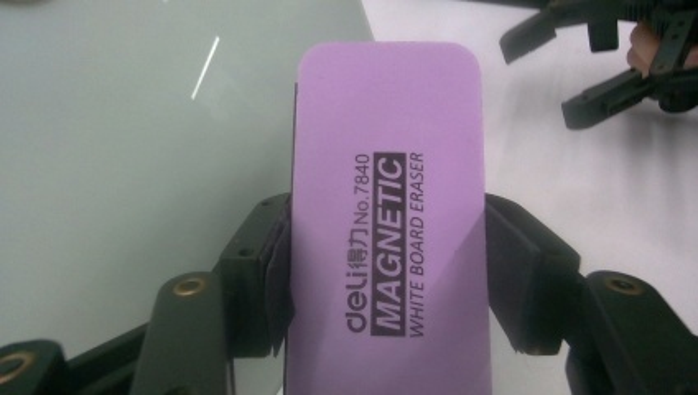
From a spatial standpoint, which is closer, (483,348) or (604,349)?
(604,349)

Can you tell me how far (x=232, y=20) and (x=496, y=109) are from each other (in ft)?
0.807

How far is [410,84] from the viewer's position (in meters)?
0.086

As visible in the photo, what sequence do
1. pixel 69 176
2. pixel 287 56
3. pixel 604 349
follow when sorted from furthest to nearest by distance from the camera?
1. pixel 287 56
2. pixel 69 176
3. pixel 604 349

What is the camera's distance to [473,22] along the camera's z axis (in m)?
0.418

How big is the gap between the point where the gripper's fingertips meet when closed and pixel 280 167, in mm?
76

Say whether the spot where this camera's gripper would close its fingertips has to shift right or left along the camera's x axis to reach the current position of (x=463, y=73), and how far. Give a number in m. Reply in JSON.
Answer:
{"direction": "right", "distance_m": 0.018}

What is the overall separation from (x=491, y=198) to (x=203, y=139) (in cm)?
10.9

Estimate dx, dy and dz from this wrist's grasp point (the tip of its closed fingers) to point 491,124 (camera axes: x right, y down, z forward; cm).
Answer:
(11.1, -7.0, 18.9)

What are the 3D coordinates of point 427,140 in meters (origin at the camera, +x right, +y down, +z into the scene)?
(0.018, -0.013, 0.084)

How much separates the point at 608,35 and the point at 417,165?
26.3 cm

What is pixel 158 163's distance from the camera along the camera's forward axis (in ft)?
0.418

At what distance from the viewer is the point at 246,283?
0.218 ft

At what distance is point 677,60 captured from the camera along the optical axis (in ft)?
0.625

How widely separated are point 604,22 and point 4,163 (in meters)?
0.332

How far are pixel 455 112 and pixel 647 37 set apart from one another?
221mm

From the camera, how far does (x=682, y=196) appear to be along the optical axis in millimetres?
248

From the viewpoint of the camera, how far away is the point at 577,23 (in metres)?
0.255

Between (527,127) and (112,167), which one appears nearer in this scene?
(112,167)

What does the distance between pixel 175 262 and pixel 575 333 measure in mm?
127

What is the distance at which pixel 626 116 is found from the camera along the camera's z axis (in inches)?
11.87

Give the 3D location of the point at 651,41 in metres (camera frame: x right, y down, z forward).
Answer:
(0.183, -0.094, 0.215)

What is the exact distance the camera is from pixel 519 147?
0.932 ft

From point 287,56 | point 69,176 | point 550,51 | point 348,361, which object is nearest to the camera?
point 348,361

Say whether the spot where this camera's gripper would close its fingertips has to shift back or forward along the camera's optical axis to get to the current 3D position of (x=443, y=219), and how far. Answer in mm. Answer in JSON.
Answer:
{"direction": "back", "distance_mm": 32}

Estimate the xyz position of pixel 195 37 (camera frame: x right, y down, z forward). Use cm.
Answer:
(-5.8, -6.0, 13.3)

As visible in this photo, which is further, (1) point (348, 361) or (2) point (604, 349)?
(1) point (348, 361)
